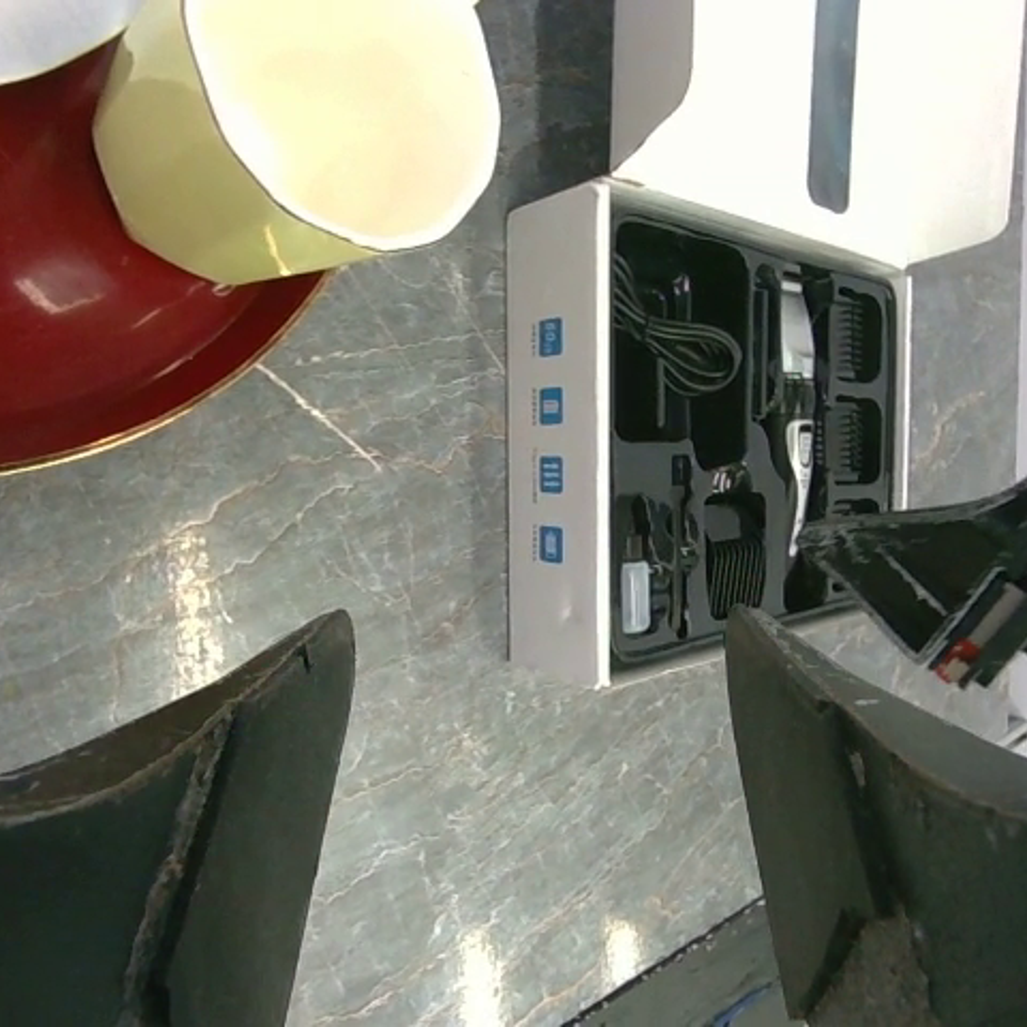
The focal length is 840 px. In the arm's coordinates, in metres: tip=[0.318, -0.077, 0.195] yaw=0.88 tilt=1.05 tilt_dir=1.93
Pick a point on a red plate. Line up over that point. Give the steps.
Red plate: at (24, 341)
Going straight down, the gripper lands at: (194, 560)
Offset right in the image ~ -0.052 m
Offset up in the image ~ 0.070 m
Image right, in the arm's axes = (cos(yaw), sin(yaw)) = (cos(0.88), sin(0.88)) = (0.637, 0.771)
Image up, in the arm's axes = (-sin(yaw), cos(yaw)) = (-0.771, 0.637)
Move = offset right * image right + offset up * image up = -0.052 * (0.637, 0.771) + 0.070 * (-0.771, 0.637) = (-0.087, 0.004) m
New position = tip + move = (0.318, -0.077) + (-0.087, 0.004) = (0.231, -0.073) m
Length of the move = sqrt((-0.087)**2 + 0.004**2) = 0.087 m
Lined up before the move (within 0.02 m)? 0.087 >= 0.02, so no
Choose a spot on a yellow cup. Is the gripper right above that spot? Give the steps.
Yellow cup: at (375, 97)
Going straight down, the gripper lands at: (194, 560)
Offset right in the image ~ 0.012 m
Offset up in the image ~ 0.125 m
Image right, in the arm's axes = (cos(yaw), sin(yaw)) = (cos(0.88), sin(0.88)) = (0.637, 0.771)
Image up, in the arm's axes = (-sin(yaw), cos(yaw)) = (-0.771, 0.637)
Move = offset right * image right + offset up * image up = 0.012 * (0.637, 0.771) + 0.125 * (-0.771, 0.637) = (-0.089, 0.089) m
New position = tip + move = (0.318, -0.077) + (-0.089, 0.089) = (0.229, 0.012) m
Length of the move = sqrt((-0.089)**2 + 0.089**2) = 0.126 m
Lined up (within 0.02 m)? 0.126 >= 0.02, so no
